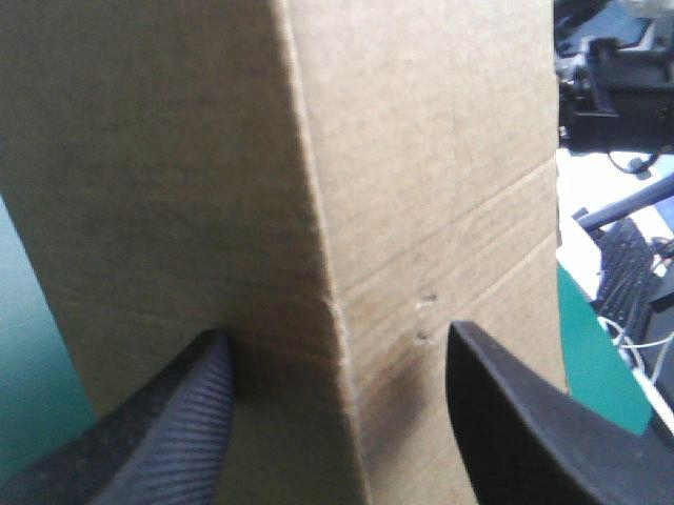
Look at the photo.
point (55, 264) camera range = 15.3 cm
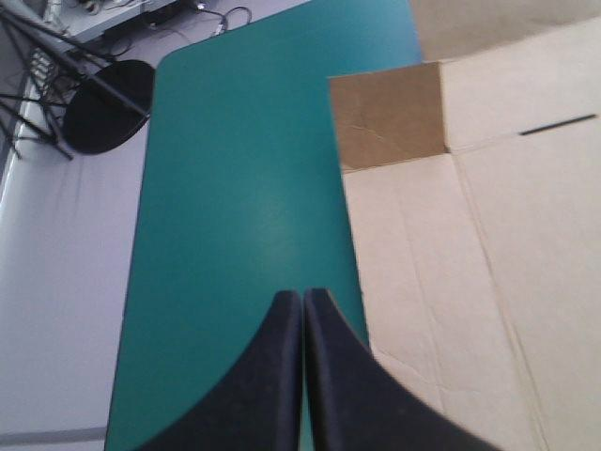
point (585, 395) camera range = 31.3 cm
